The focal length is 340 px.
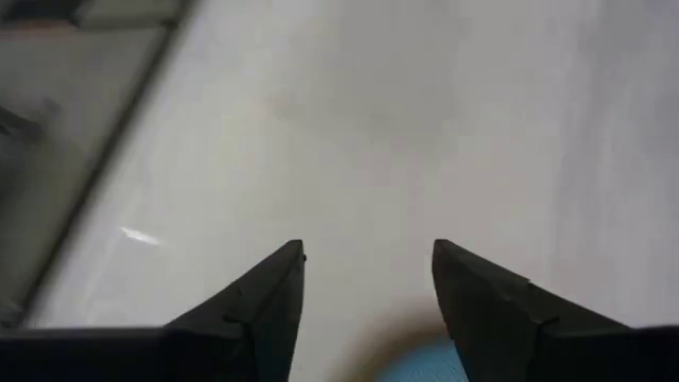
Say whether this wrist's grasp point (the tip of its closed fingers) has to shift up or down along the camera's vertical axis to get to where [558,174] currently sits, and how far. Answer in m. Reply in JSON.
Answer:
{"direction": "up", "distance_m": 0.037}

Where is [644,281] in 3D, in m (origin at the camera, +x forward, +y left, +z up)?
(0.258, -0.230, -0.067)

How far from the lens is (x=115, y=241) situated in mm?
450

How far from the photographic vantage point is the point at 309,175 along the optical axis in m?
0.389

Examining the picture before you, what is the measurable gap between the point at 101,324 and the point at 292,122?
1.102 ft

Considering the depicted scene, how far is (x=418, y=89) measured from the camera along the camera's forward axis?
1.254 ft

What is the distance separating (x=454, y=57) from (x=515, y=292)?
369mm

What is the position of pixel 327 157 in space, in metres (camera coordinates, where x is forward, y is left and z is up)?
(0.389, 0.016, 0.041)

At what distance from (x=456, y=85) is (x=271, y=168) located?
0.751 feet

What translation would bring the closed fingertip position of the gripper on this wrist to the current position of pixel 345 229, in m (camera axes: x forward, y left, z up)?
(0.242, 0.007, -0.017)

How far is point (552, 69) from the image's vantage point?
340 millimetres

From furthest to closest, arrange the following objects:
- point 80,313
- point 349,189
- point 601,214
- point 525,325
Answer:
point 80,313 → point 349,189 → point 601,214 → point 525,325

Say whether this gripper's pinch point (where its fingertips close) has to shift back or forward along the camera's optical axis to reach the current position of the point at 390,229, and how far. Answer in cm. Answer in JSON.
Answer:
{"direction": "forward", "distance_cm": 22.7}

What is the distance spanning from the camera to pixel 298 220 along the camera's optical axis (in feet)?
1.223

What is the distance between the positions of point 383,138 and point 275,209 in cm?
14.4

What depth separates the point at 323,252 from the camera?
35.1cm

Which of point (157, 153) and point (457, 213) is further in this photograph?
point (157, 153)

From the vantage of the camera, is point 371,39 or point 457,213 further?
point 371,39

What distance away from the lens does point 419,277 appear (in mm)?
312

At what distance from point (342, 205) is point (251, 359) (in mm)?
302

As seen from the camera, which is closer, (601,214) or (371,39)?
(601,214)

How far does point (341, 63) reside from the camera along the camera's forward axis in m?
0.432

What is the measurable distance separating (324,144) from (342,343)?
21.1 centimetres

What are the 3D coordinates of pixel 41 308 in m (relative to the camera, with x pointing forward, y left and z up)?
(0.450, 0.397, -0.151)

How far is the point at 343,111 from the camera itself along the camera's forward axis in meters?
0.404

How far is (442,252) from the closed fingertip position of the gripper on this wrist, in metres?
0.023

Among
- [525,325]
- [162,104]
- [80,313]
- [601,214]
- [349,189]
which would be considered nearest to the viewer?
[525,325]
